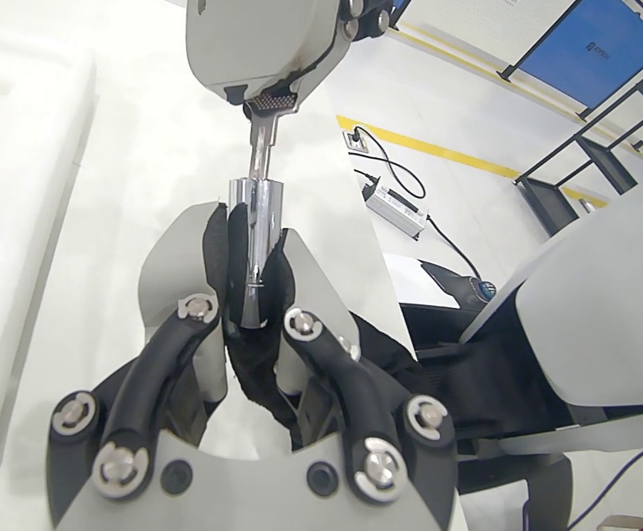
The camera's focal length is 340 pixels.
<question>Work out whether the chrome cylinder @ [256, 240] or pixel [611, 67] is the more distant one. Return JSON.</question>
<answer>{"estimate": "pixel [611, 67]"}</answer>
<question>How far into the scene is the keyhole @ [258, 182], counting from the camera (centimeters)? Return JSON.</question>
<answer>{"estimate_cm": 10.8}</answer>
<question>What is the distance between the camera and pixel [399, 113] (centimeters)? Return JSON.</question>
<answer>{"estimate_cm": 205.5}</answer>
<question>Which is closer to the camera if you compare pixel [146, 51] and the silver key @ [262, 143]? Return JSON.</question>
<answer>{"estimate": "silver key @ [262, 143]"}</answer>
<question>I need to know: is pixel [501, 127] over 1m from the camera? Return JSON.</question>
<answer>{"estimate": true}</answer>
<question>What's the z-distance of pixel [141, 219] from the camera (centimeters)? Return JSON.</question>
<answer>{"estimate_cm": 23.8}</answer>
